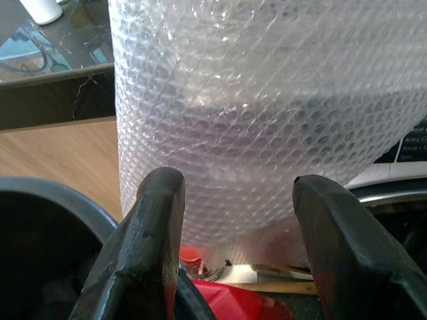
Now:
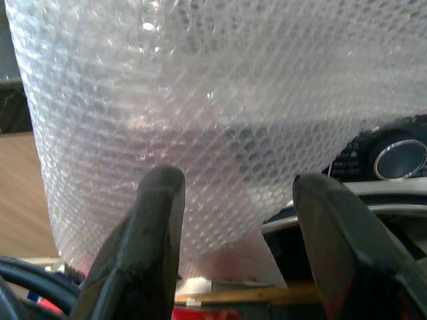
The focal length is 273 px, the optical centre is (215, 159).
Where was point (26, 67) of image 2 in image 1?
[121, 32]
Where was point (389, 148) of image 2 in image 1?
out of view
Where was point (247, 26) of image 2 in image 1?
out of view
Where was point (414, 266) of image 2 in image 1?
on the gripper
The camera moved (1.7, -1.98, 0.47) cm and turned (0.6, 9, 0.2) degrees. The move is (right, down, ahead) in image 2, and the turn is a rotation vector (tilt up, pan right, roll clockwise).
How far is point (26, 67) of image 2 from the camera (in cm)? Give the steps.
Match in image 1: (121, 32)
Lens distortion: small
With the camera's turn undone = (121, 32) rotated by (-0.6, -9, -0.2) degrees = (70, 27)
Disparity in x = 70 - 26 = 44 px
Pixels from centre = 70 - 215 = -145 px
Depth = (focal length * move right - pixels from centre * move ahead) / disparity = (273 * 1.7 - (-145) * 0.47) / 44 = (464.1 - (-68.15)) / 44 = 532.25 / 44 = 12.1 cm
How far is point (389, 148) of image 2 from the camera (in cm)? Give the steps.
Match in image 1: out of view, so can't triangulate
Estimated depth ~ 27.2 cm
